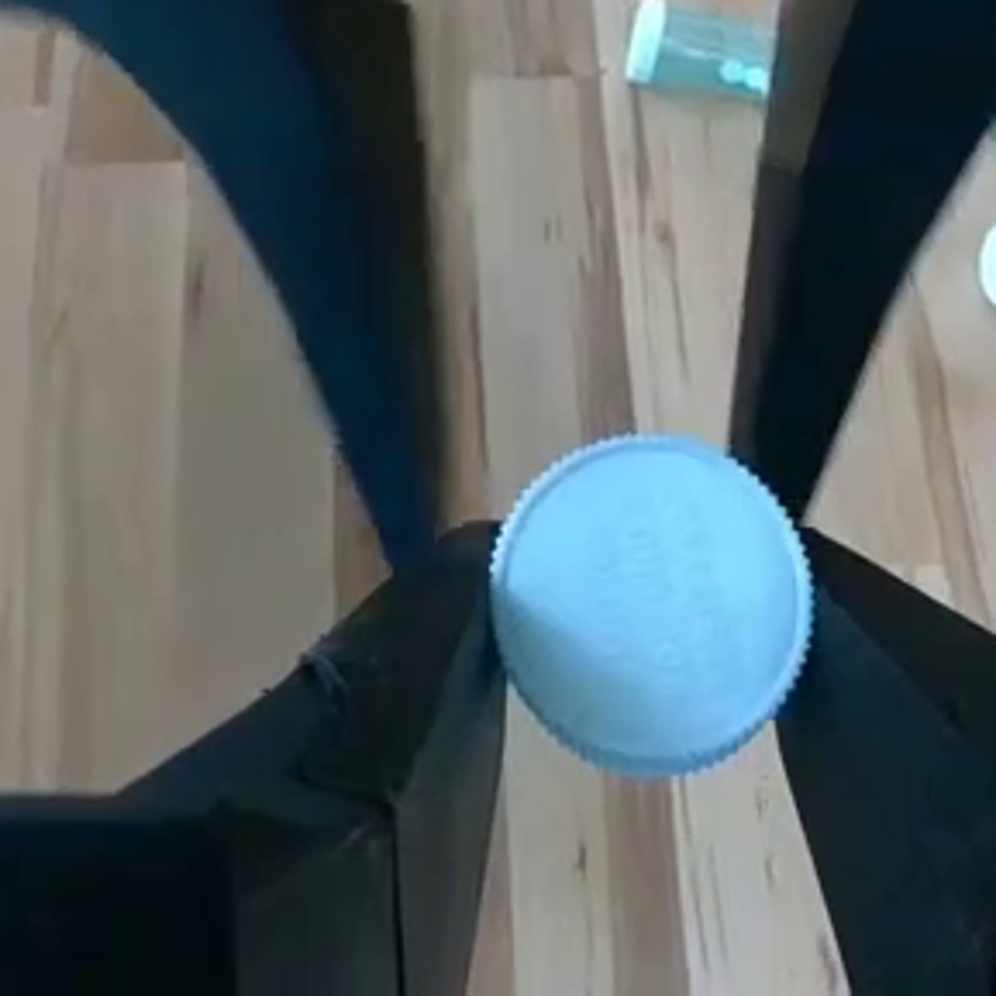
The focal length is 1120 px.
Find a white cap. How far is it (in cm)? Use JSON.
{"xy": [649, 560], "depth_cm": 8.6}
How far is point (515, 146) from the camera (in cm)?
36.0
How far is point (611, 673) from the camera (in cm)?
8.5
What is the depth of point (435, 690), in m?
0.07
